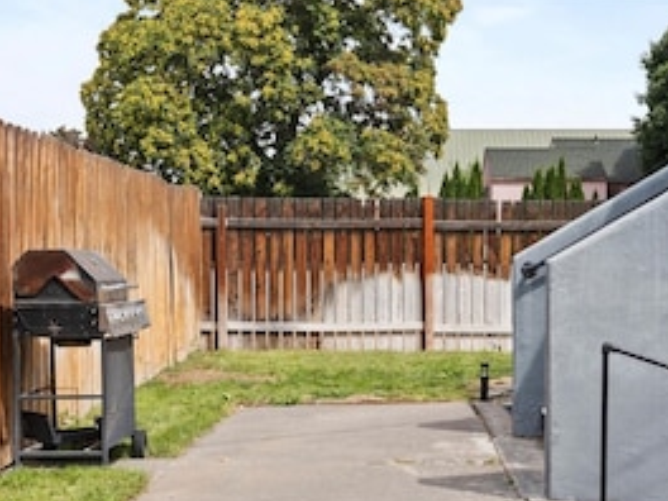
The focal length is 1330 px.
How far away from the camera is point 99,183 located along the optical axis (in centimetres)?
1204

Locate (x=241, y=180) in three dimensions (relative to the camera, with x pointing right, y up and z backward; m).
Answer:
(-1.93, 1.46, -27.96)

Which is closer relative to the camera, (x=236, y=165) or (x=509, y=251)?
(x=509, y=251)

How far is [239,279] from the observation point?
17.8m

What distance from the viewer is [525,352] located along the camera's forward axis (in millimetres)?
10500

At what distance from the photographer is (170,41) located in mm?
27284

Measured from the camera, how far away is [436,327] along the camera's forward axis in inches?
696

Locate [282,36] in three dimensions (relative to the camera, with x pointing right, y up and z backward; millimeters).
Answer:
(-1062, 4401, -27387)

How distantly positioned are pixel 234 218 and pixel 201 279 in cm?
92

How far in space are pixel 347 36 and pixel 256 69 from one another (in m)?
2.23

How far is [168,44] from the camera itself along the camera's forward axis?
2729 centimetres

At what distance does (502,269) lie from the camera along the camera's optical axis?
1764 cm

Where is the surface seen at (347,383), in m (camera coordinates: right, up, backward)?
(0.15, -1.37, -13.76)

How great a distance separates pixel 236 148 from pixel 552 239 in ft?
57.1

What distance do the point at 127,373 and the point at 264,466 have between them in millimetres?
1103

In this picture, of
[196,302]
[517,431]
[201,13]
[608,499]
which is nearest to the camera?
[608,499]

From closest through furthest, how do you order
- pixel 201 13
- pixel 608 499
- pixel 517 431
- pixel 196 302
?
pixel 608 499 < pixel 517 431 < pixel 196 302 < pixel 201 13

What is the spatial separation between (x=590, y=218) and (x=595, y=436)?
13.2ft

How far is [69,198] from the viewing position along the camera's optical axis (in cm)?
1083

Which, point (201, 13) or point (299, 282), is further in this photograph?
point (201, 13)

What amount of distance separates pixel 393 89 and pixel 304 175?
2625mm

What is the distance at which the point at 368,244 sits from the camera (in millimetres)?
17700

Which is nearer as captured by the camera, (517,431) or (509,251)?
(517,431)
